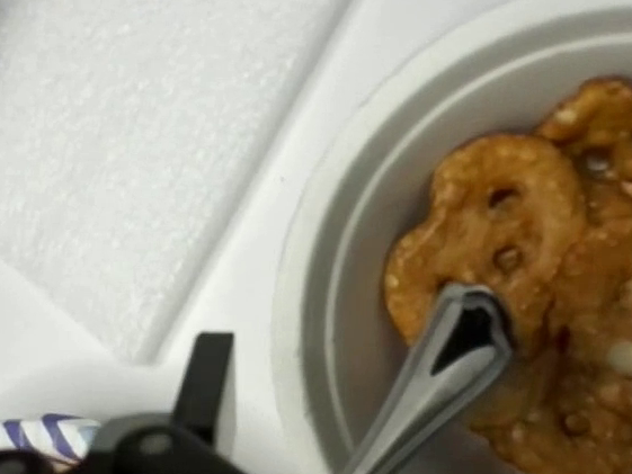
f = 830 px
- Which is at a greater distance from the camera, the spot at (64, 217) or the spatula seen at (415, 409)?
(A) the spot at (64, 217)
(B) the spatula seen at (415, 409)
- A
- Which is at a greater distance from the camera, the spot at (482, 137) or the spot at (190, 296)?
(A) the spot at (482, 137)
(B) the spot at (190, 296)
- B
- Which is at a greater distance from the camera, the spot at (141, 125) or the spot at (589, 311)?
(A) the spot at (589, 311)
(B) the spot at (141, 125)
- B
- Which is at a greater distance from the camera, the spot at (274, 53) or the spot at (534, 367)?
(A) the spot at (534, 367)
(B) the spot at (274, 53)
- B
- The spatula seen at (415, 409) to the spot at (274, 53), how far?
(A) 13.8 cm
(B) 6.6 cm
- A
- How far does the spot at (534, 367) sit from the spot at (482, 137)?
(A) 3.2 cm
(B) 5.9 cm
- B
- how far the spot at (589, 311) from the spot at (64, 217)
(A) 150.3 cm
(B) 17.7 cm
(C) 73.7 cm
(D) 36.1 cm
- B
